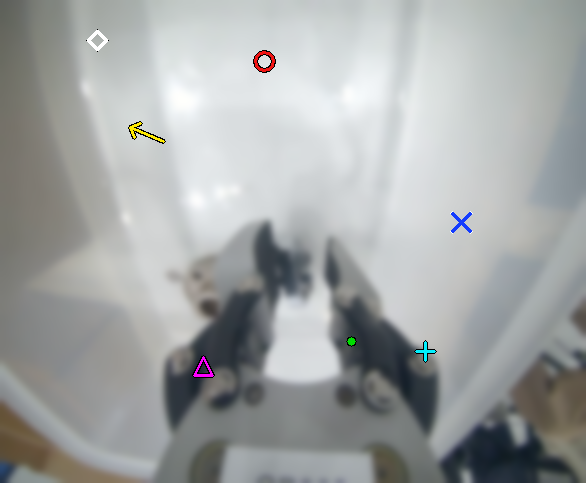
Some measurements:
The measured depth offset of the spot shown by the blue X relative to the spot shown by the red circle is 32 millimetres.
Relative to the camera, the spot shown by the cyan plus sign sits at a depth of 72 millimetres.
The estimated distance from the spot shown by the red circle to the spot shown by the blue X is 140 millimetres.
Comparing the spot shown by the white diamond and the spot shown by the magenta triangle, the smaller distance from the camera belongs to the spot shown by the magenta triangle.
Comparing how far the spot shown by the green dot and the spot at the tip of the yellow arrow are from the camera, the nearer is the spot shown by the green dot.
